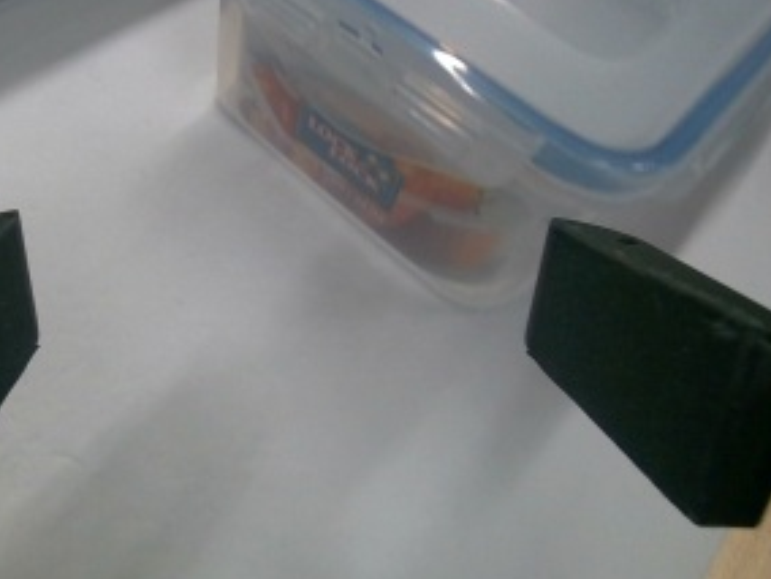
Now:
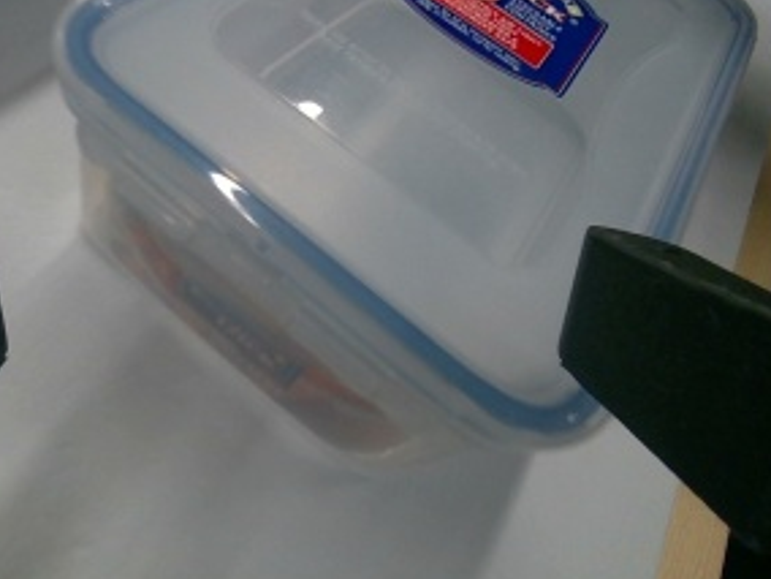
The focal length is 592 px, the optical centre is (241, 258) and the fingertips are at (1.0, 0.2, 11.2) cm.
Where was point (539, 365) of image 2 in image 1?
[627, 133]
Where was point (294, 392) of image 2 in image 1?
[396, 215]
